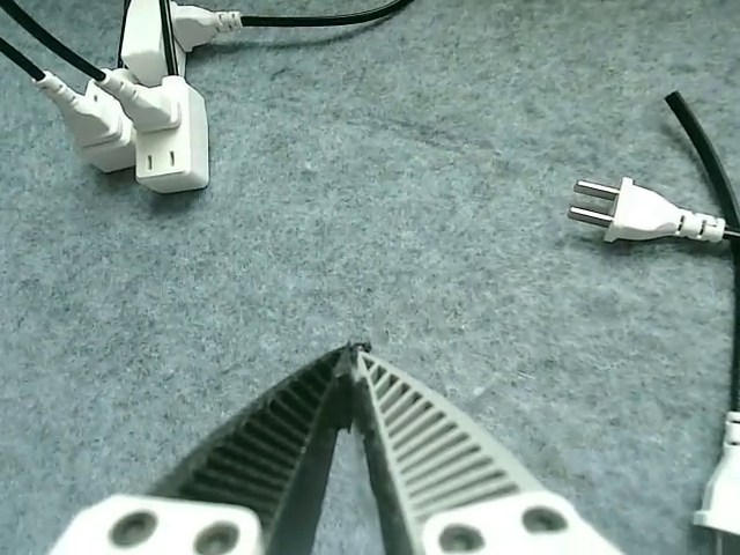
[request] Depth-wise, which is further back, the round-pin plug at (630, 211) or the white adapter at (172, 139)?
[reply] white adapter
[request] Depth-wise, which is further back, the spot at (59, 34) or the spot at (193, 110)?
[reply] spot at (59, 34)
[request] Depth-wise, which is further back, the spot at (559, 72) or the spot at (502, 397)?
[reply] spot at (559, 72)
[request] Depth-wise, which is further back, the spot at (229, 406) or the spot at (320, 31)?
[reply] spot at (320, 31)
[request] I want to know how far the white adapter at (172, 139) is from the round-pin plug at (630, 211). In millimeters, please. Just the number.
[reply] 200
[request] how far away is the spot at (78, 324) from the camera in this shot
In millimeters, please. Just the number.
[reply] 253
